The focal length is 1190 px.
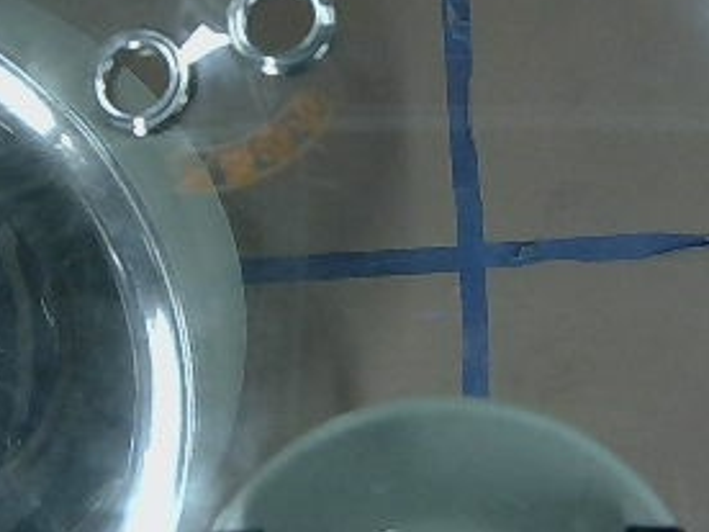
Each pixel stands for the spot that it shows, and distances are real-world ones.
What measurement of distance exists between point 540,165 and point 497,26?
0.055 metres

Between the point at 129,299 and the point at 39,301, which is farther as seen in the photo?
the point at 39,301

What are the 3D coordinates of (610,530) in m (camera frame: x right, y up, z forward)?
(0.033, -0.034, 0.155)

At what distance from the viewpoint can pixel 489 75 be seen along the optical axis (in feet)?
1.437

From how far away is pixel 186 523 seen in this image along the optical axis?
0.351 m

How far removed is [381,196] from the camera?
0.446 m

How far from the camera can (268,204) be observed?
0.445m

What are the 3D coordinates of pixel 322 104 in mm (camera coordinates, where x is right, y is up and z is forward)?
(-12, 60, 438)

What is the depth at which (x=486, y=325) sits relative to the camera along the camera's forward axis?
454 mm

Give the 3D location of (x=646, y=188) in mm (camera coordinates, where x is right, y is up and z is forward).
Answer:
(110, 29, 445)

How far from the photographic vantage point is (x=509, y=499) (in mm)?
157

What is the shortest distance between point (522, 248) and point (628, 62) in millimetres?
80

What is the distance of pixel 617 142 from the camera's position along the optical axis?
44.2 centimetres

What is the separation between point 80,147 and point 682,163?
0.236m

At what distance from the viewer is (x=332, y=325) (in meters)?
0.454

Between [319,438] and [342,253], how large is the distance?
0.280 m

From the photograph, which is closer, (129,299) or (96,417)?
(129,299)

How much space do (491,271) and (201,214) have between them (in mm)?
122

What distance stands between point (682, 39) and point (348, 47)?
12.4 centimetres

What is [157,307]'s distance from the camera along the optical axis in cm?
32.8
